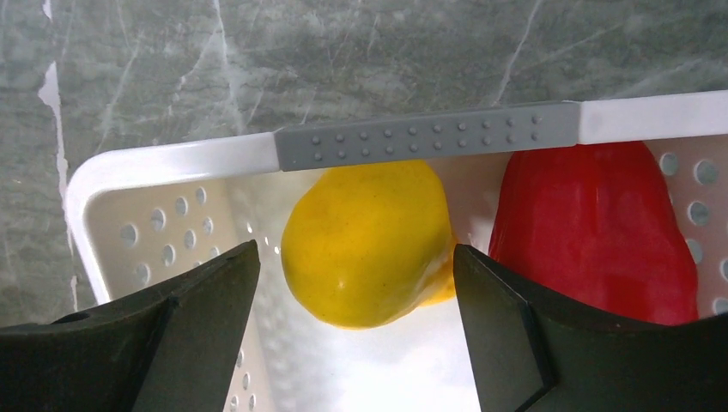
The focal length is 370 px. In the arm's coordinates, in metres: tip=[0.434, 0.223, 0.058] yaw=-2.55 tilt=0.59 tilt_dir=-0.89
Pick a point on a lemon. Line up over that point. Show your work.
Lemon: at (367, 244)
Where the gripper would land: (356, 251)
Offset right in the picture ≈ 0.006 m
Offset up in the picture ≈ 0.011 m
Picture right, in the arm's axes = (cos(yaw), sin(yaw)) = (cos(-2.55), sin(-2.55)) = (-0.830, -0.558)
Picture up, in the arm's axes = (-sin(yaw), cos(yaw)) = (0.558, -0.830)
Move = offset right * picture right + offset up * picture up = 0.006 * (-0.830, -0.558) + 0.011 * (0.558, -0.830) = (0.001, -0.012) m
Target = tip + move = (0.434, 0.223) + (0.001, -0.012) = (0.435, 0.211) m
Distance to move = sqrt(0.001^2 + (-0.012)^2) = 0.012 m
Already lined up (within 0.02 m)? 0.012 < 0.02, so yes
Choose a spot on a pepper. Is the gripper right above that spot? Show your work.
Pepper: at (587, 236)
Where the gripper would land: (356, 251)
Offset right in the picture ≈ 0.082 m
Offset up in the picture ≈ 0.013 m
Picture right, in the arm's axes = (cos(yaw), sin(yaw)) = (cos(-2.55), sin(-2.55)) = (-0.830, -0.558)
Picture up, in the arm's axes = (-sin(yaw), cos(yaw)) = (0.558, -0.830)
Move = offset right * picture right + offset up * picture up = 0.082 * (-0.830, -0.558) + 0.013 * (0.558, -0.830) = (-0.061, -0.057) m
Target = tip + move = (0.434, 0.223) + (-0.061, -0.057) = (0.373, 0.166) m
Distance to move = sqrt((-0.061)^2 + (-0.057)^2) = 0.083 m
Lined up (within 0.02 m)? 0.083 >= 0.02, so no
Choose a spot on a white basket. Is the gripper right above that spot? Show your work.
White basket: at (165, 206)
Where the gripper would land: (356, 251)
Offset right in the picture ≈ -0.071 m
Offset up in the picture ≈ 0.020 m
Picture right, in the arm's axes = (cos(yaw), sin(yaw)) = (cos(-2.55), sin(-2.55)) = (-0.830, -0.558)
Picture up, in the arm's axes = (-sin(yaw), cos(yaw)) = (0.558, -0.830)
Move = offset right * picture right + offset up * picture up = -0.071 * (-0.830, -0.558) + 0.020 * (0.558, -0.830) = (0.070, 0.023) m
Target = tip + move = (0.434, 0.223) + (0.070, 0.023) = (0.504, 0.246) m
Distance to move = sqrt(0.070^2 + 0.023^2) = 0.074 m
Lined up (within 0.02 m)? 0.074 >= 0.02, so no
